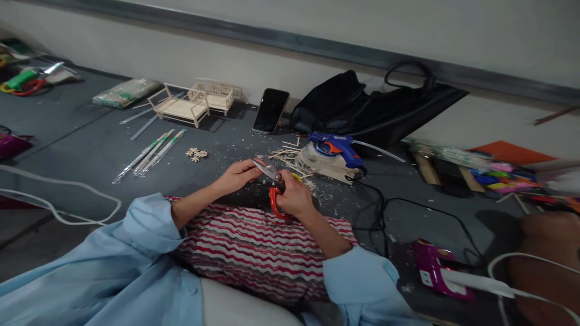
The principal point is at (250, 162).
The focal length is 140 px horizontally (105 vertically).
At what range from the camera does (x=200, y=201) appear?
0.27 metres

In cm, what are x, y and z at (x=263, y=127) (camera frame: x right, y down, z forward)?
(4.2, -15.1, 47.1)

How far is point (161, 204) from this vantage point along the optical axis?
0.26 meters

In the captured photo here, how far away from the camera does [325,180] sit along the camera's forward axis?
402mm

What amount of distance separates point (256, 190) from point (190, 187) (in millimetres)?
163

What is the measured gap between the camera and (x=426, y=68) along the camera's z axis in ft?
1.02

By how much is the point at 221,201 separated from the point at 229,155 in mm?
171

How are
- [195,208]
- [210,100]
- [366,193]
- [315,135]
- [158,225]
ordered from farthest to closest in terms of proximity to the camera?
[210,100], [366,193], [315,135], [195,208], [158,225]

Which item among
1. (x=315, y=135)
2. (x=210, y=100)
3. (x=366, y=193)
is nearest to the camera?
(x=315, y=135)

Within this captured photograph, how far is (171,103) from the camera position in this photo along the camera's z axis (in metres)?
0.47

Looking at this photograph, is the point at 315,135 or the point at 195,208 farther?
the point at 315,135

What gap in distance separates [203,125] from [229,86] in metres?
0.20

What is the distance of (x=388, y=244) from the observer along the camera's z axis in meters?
0.32

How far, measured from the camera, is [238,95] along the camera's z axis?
22.08 inches

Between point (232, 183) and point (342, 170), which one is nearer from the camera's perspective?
point (232, 183)

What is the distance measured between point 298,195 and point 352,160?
0.455ft

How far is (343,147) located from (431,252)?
34.4 centimetres

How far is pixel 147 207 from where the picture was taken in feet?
0.84

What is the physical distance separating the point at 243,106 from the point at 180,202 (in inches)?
20.01

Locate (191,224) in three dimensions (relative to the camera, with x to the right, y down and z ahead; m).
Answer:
(-0.121, 0.168, 0.292)

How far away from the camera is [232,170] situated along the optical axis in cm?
27.1

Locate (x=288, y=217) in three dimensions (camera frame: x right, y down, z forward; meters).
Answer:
(0.081, 0.157, 0.308)
